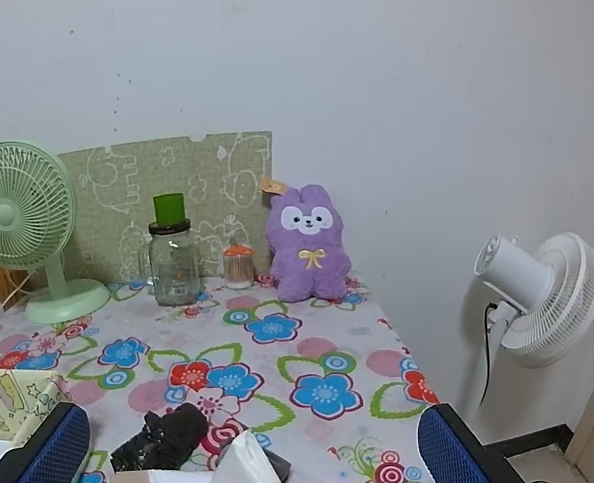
Measured in 3D, the distance from the spot at (299, 408) to the white standing fan @ (545, 298) is 21.9 inches.
Measured in 3D, the distance from the spot at (243, 120) to the spot at (568, 464) is 59.0 inches.
Measured in 3D, the distance from the spot at (57, 179) to the spot at (323, 21) is 22.0 inches.
Measured in 3D, the distance from the spot at (53, 227) to the spot at (579, 398) is 61.4 inches.
Depth-wise, of the spot at (323, 21) and the spot at (53, 227), the nearer is the spot at (53, 227).
